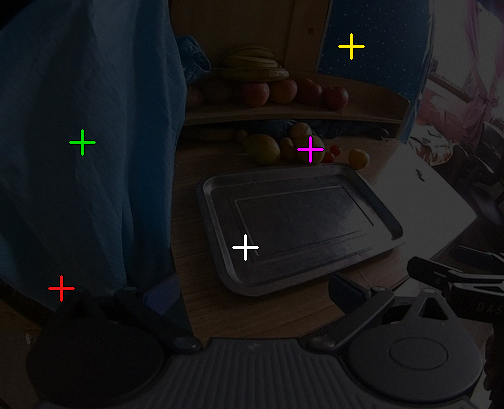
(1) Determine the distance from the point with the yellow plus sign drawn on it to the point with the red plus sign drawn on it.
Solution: 31.3 inches
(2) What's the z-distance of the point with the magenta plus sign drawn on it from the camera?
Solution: 15.3 inches
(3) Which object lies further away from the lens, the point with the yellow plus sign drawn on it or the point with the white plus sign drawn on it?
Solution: the point with the yellow plus sign drawn on it
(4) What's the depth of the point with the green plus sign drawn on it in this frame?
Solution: 5.6 inches
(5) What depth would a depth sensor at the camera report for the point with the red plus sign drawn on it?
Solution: 9.9 inches
